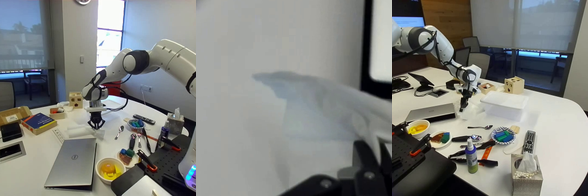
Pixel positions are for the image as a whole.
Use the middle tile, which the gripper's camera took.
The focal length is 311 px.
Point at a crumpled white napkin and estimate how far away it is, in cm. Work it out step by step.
Position in the image: (330, 105)
Edge pixels: (324, 141), (339, 83)
Apparent span = √((339 - 324)² + (141 - 83)²) = 60 px
Physical span ≈ 3.5 cm
Distance from the camera = focal length · physical span / apparent span = 311 · 3.5 / 60 = 18.1 cm
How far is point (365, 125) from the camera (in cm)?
16.7
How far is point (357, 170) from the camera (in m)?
0.14
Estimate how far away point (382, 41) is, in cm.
18.4
